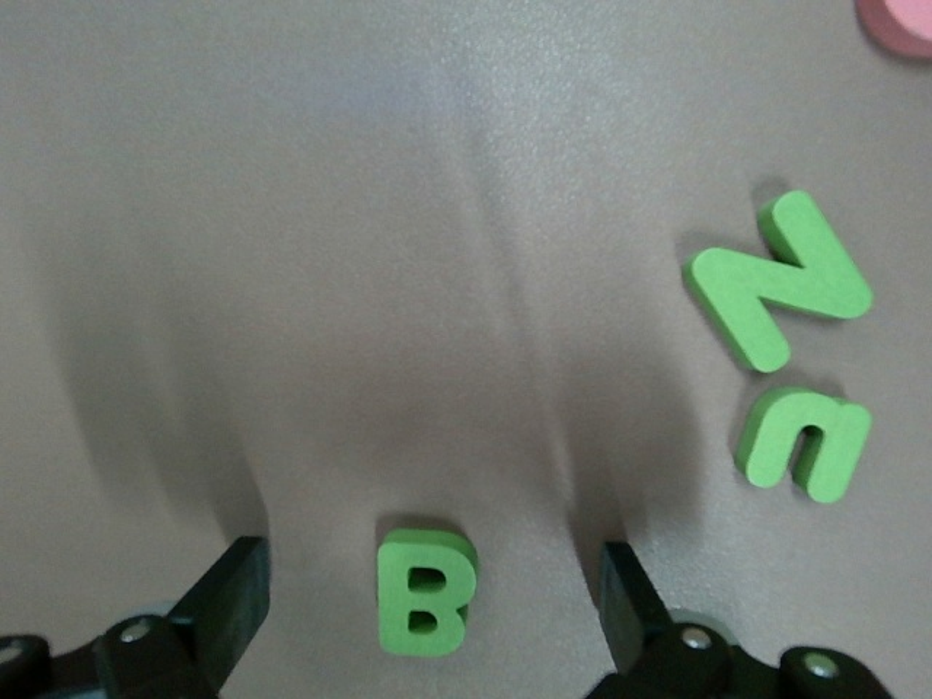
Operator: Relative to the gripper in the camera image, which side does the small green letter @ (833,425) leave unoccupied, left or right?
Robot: left
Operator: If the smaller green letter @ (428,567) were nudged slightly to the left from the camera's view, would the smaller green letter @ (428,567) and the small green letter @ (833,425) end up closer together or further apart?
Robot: further apart
